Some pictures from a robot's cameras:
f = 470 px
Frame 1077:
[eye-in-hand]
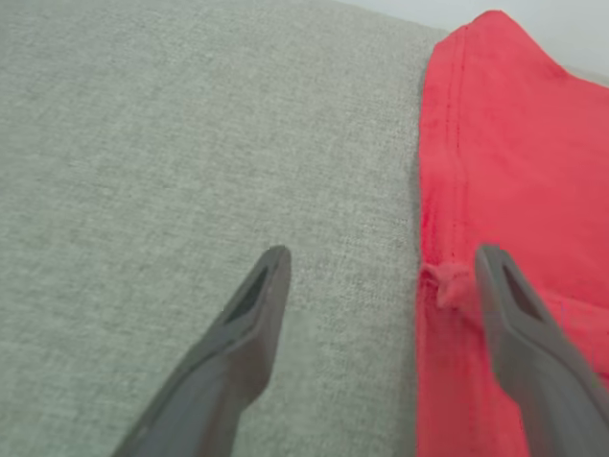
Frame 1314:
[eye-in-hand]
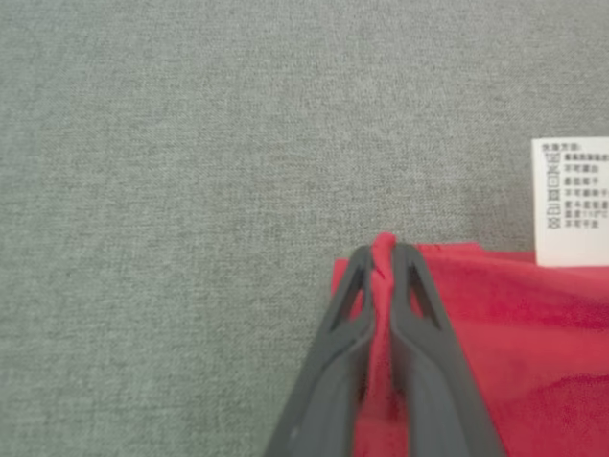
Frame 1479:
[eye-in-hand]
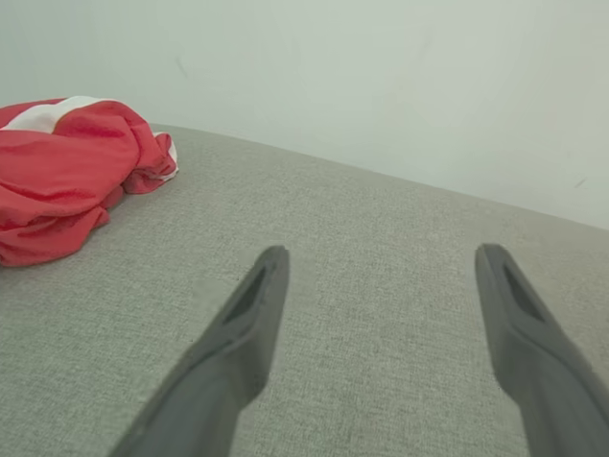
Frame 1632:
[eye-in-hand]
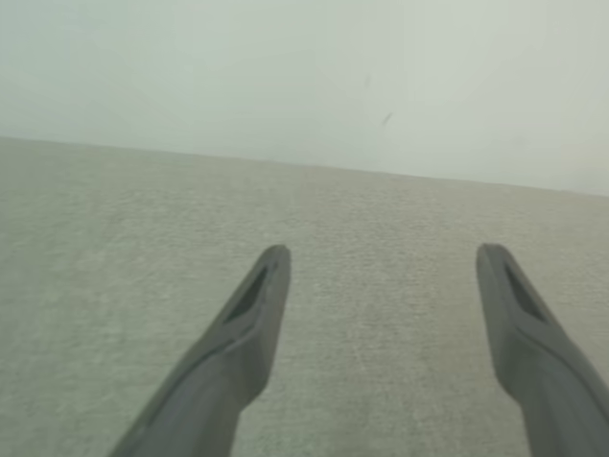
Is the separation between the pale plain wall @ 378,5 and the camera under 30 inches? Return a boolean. True
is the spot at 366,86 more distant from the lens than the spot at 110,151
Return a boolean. True
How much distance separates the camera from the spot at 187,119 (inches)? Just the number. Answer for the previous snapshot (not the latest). 27.8
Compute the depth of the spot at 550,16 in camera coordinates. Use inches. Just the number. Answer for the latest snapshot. 19.2
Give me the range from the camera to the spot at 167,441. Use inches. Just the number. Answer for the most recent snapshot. 2.6
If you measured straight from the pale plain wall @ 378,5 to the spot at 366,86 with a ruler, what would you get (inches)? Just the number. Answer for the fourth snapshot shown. 3.2
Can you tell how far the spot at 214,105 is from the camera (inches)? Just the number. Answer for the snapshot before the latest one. 27.1
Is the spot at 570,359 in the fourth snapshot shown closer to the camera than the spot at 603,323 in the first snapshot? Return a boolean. True
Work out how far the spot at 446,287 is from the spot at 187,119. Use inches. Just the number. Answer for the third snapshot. 20.3
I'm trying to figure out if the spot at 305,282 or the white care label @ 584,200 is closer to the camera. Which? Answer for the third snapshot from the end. white care label @ 584,200
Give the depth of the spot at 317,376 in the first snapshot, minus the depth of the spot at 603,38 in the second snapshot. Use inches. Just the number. -3.0
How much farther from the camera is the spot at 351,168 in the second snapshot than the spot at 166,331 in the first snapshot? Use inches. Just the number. 1.4
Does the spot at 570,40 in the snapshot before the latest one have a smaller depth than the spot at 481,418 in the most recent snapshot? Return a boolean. False
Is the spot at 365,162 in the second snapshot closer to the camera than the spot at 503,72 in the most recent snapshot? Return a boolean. True
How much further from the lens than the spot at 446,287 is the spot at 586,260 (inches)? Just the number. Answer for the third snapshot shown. 2.6
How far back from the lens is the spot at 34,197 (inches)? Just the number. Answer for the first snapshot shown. 6.0
